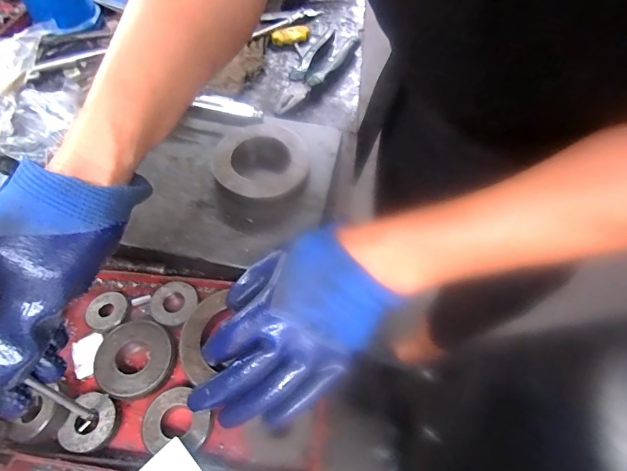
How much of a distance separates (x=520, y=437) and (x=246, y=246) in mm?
292

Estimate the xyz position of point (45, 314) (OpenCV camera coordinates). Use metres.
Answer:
(-0.137, 0.040, 0.199)

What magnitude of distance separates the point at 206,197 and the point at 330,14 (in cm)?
41.8

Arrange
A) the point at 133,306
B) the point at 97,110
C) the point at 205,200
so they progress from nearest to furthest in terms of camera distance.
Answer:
the point at 97,110 < the point at 133,306 < the point at 205,200

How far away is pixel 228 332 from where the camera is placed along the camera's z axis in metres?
0.28

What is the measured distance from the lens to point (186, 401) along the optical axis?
0.996 ft

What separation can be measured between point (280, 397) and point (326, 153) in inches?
10.10

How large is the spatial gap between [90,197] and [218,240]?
0.519 ft

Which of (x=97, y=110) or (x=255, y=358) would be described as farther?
(x=255, y=358)

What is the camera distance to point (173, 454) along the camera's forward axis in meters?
0.27

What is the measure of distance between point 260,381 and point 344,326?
0.07 metres

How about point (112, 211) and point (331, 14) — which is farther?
point (331, 14)

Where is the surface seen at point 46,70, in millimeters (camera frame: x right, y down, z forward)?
(-358, -222, 524)

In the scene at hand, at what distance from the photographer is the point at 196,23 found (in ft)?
0.87

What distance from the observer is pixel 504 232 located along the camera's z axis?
0.26 m

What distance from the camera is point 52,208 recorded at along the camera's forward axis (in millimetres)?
203

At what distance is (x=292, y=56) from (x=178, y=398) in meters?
0.47

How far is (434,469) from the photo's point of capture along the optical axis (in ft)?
1.31

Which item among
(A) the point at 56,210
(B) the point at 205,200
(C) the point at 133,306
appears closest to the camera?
(A) the point at 56,210

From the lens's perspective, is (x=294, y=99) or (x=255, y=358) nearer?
(x=255, y=358)

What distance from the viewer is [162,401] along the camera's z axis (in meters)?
0.30

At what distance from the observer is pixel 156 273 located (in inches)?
14.32

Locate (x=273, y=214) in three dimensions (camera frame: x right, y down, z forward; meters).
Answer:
(-0.040, -0.021, 0.389)
